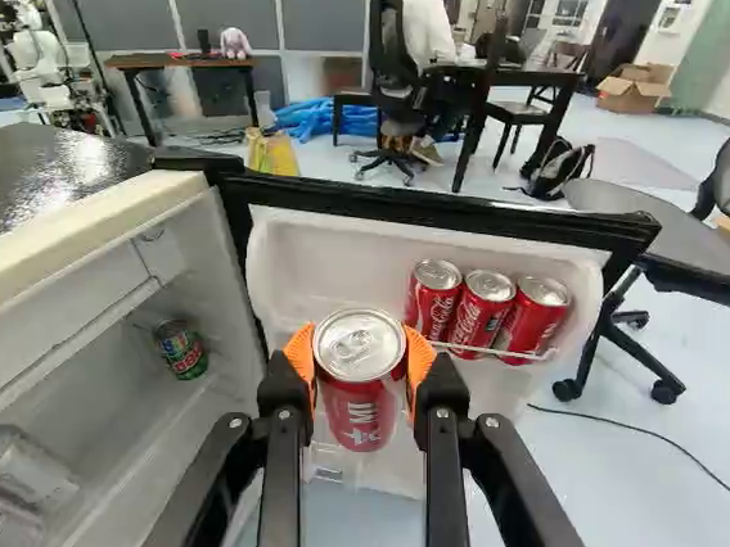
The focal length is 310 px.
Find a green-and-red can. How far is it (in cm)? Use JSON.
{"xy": [179, 351], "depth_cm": 52.5}
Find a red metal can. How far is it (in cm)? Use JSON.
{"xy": [360, 415], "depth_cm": 18.9}
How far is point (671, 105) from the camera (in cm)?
494.5
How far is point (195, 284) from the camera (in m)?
0.486
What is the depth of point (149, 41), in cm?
250.1
